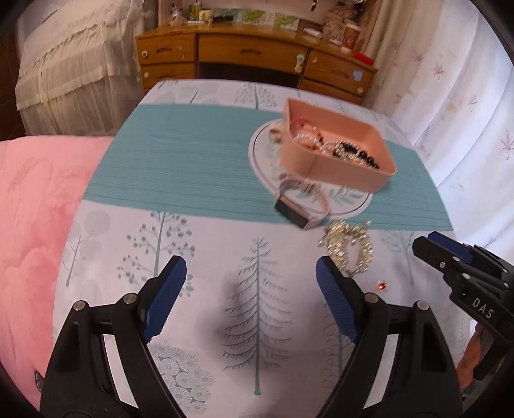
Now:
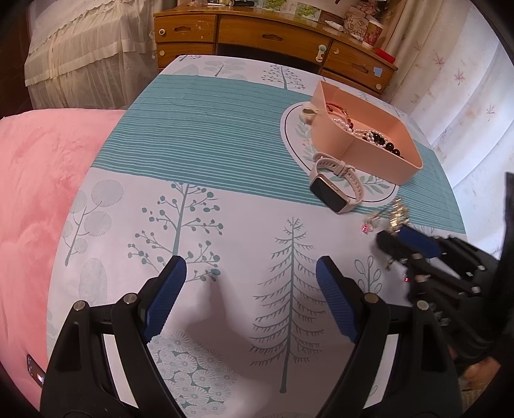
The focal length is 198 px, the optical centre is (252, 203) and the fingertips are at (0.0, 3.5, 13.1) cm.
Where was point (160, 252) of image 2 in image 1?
[143, 273]
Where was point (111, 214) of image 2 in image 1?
[102, 242]
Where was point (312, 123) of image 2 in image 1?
[281, 141]
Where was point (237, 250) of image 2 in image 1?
[208, 269]
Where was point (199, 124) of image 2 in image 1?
[174, 154]
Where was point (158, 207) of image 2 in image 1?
[140, 234]
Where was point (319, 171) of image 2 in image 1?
[282, 191]
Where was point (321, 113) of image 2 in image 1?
[286, 133]
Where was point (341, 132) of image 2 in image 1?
[303, 152]
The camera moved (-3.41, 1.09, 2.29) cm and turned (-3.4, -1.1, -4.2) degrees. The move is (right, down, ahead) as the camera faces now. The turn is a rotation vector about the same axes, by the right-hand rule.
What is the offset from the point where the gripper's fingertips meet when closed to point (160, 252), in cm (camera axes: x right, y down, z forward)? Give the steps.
In image 1: (143, 273)
Lens distortion: too large to triangulate
Depth by eye ≈ 16.7 cm
Right of the camera ≈ -8.5 cm
Down from the camera ≈ 4.6 cm
Offset = (right, down, depth) − fingertips = (-8.5, 4.6, 16.7) − (0.0, 3.5, 13.1) = (-8.5, 1.1, 3.6) cm
Would the fingertips close on that exact spot? no
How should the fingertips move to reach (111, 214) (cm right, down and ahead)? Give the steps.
In image 1: (102, 242)
Lens distortion: too large to triangulate
Depth by eye ≈ 17.4 cm
Right of the camera ≈ -15.1 cm
Down from the camera ≈ 1.2 cm
Offset = (right, down, depth) − fingertips = (-15.1, 1.2, 17.4) − (0.0, 3.5, 13.1) = (-15.1, -2.3, 4.3) cm
Would the fingertips close on that exact spot? no
